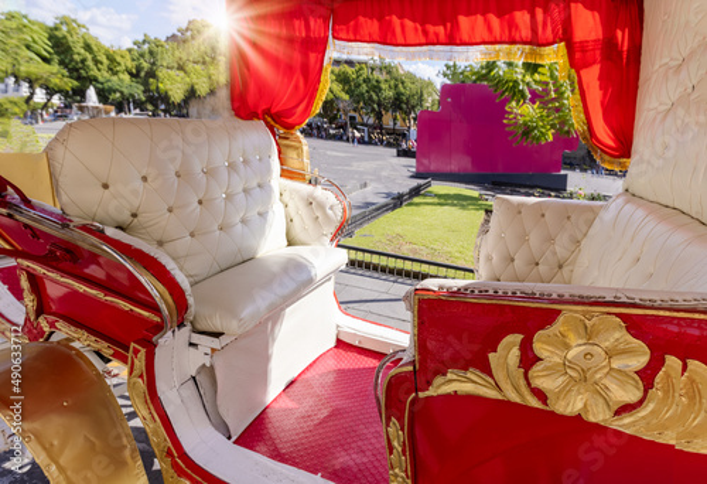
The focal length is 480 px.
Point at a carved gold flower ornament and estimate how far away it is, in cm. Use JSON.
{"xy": [588, 365], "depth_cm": 84.8}
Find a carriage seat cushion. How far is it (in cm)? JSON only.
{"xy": [177, 186], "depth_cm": 166.5}
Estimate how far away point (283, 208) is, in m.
2.11
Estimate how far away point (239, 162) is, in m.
1.91
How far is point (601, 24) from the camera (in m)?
2.09
